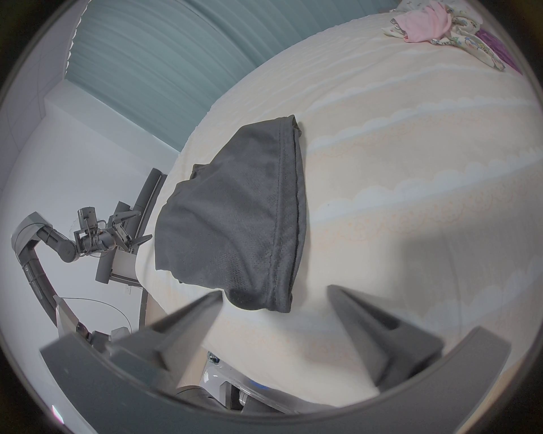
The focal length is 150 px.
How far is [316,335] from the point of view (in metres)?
0.072

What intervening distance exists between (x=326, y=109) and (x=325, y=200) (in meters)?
0.127

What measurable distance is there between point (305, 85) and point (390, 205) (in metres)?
0.265

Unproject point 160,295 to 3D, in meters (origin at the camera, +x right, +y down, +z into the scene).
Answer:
(-0.224, 0.159, 0.232)

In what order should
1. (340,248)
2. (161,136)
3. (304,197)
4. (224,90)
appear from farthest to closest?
(161,136)
(224,90)
(304,197)
(340,248)

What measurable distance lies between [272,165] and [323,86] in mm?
173

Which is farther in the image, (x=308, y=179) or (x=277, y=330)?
(x=308, y=179)

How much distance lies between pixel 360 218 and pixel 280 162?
84 millimetres

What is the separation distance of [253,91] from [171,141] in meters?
2.154

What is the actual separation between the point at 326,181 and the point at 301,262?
67 millimetres

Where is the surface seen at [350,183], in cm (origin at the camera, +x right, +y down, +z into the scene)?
(5.9, -2.5, 9.9)

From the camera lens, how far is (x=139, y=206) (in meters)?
1.434

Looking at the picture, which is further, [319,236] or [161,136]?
[161,136]

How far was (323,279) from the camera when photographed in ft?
0.277

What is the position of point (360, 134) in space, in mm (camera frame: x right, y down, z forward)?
(80, -75, 108)

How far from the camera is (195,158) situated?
0.419 m

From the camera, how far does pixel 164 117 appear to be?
1.422m

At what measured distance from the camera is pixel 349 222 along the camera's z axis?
0.089m

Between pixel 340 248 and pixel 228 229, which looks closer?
pixel 340 248

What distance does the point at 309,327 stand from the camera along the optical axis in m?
0.077

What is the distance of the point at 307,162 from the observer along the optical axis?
0.436 feet

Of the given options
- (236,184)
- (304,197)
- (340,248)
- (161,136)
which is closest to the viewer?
(340,248)

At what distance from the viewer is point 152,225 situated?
50.6 cm
